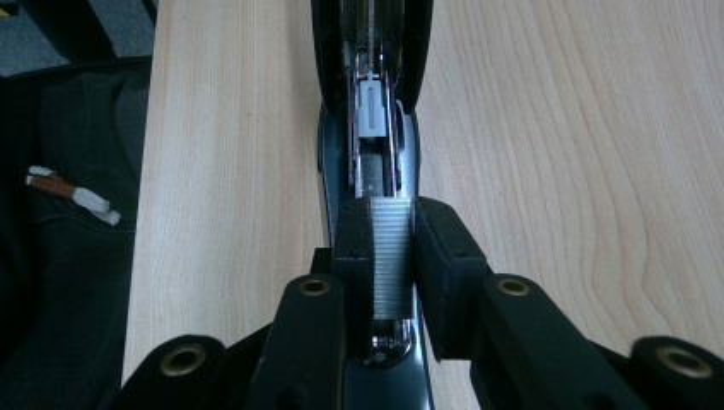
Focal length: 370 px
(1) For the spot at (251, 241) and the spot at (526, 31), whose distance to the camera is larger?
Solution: spot at (526, 31)
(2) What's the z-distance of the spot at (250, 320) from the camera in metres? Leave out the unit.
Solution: 0.177
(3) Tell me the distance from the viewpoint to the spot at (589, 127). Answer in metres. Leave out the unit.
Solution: 0.210
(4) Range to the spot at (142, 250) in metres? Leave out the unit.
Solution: 0.187
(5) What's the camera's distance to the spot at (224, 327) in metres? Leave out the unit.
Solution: 0.176
